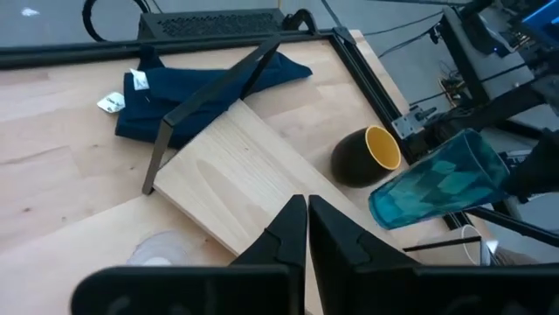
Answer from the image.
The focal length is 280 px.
In photo terms, if a rope tied to the cup @ (441, 178) is pulled rightwards, does the cup @ (441, 178) move toward the centre or away from the centre?
away from the centre
If I crop the image to keep only what lies left of the gripper, will the mustard-yellow mug @ (367, 156) still be in the crop?
no
Suppose the image is cut down the middle and the two halves trade places. Would the mustard-yellow mug @ (367, 156) then sit in the right-hand half?
no
